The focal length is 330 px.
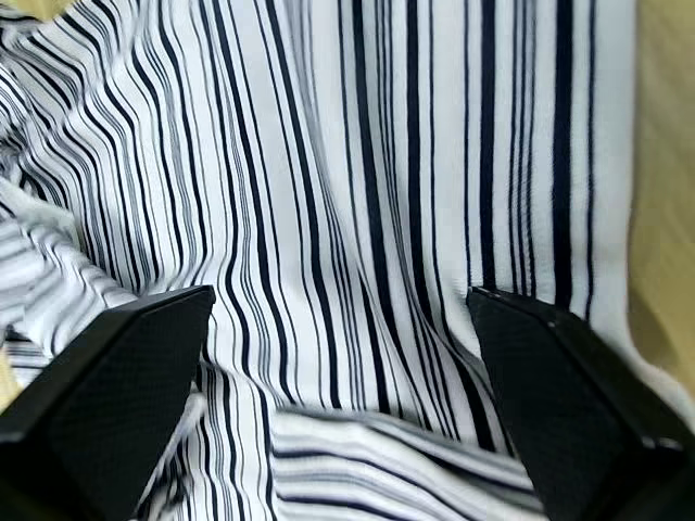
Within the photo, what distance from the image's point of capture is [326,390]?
0.406ft

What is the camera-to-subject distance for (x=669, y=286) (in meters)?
0.08

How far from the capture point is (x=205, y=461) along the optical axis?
172mm

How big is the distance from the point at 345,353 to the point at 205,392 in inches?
3.29

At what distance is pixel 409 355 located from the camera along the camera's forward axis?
11.4cm

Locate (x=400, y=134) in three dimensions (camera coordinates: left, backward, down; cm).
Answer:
(-1.5, -9.5, -4.2)

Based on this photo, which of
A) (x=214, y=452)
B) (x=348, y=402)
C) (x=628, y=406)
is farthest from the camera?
(x=214, y=452)

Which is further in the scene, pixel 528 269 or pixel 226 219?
pixel 226 219

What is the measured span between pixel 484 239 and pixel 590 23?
0.05 m

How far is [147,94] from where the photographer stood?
5.99 inches

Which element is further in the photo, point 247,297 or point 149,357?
point 247,297

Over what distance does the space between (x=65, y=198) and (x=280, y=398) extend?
7.07 inches

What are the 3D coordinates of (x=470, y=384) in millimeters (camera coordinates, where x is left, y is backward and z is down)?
(-37, -101, 33)

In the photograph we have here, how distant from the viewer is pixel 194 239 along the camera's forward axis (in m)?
0.15

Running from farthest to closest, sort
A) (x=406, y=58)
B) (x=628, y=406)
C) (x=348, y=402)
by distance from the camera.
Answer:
(x=348, y=402) → (x=406, y=58) → (x=628, y=406)

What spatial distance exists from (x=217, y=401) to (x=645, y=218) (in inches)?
6.74

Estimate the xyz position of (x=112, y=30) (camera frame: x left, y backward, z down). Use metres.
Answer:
(0.112, -0.153, -0.117)

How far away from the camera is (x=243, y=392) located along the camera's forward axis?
0.15 meters

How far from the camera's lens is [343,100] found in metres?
0.10

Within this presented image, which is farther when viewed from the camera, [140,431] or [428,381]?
[428,381]

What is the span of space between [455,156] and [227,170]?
0.307 ft

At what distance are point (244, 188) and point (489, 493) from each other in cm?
13.5

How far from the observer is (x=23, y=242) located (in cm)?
19.4
